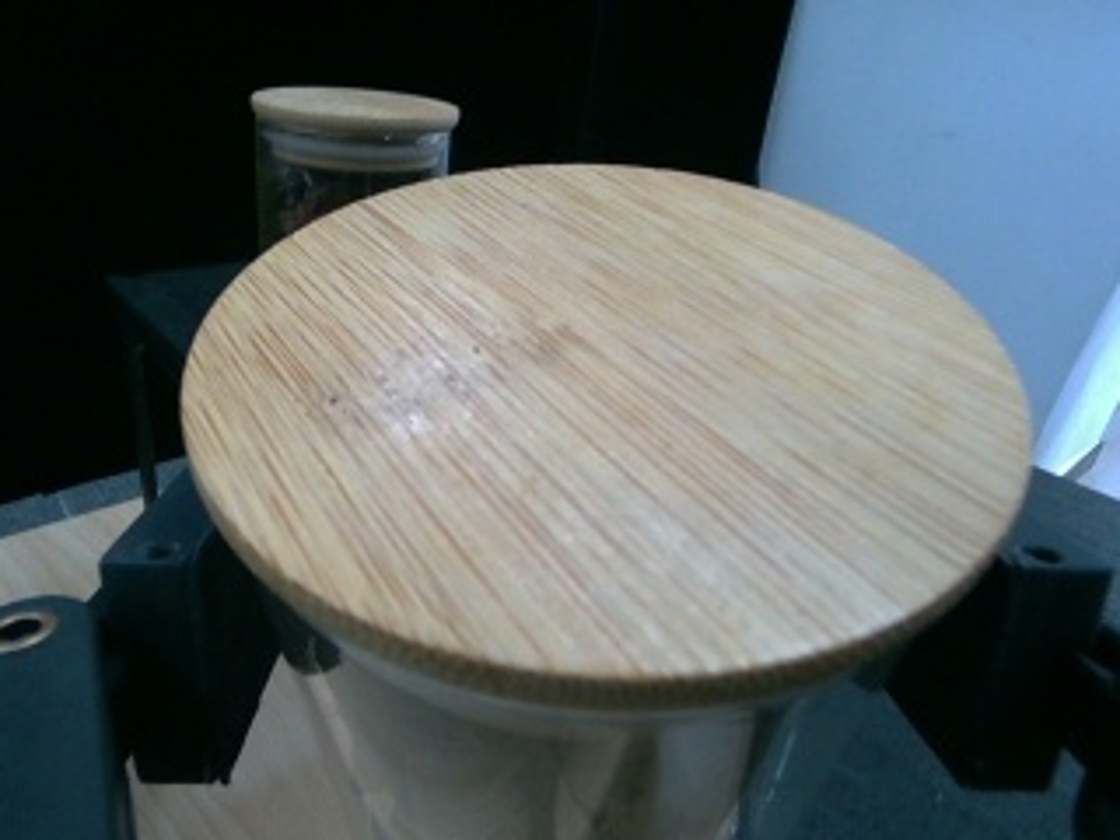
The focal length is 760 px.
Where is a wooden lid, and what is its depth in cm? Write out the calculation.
Position in the image: (610, 428)
Edges: (182, 413), (1027, 462)
Apparent span = √((1027 − 182)² + (462 − 413)²) = 846 px
Actual span ≈ 7.4 cm
Distance = focal length × actual span / apparent span = 760 × 7.4 / 846 = 6.6 cm
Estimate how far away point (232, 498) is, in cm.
6.1
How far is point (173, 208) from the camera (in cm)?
108.4
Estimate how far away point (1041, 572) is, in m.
0.07
